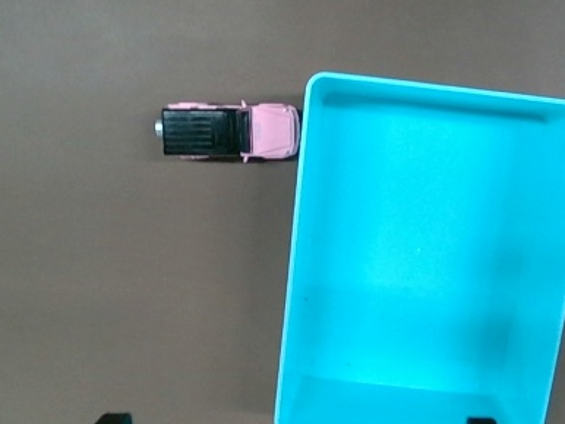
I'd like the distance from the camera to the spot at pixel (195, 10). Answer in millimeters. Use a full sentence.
The estimated depth of the spot at pixel (195, 10) from the camera is 550 mm.
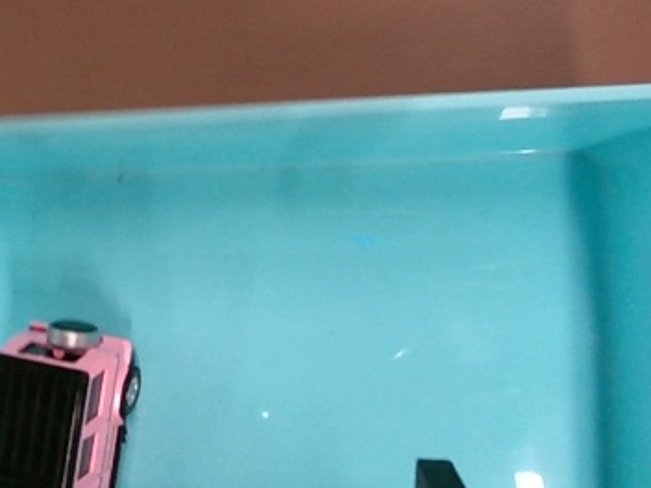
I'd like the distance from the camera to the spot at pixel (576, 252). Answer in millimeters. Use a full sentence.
The estimated depth of the spot at pixel (576, 252) from the camera is 303 mm.
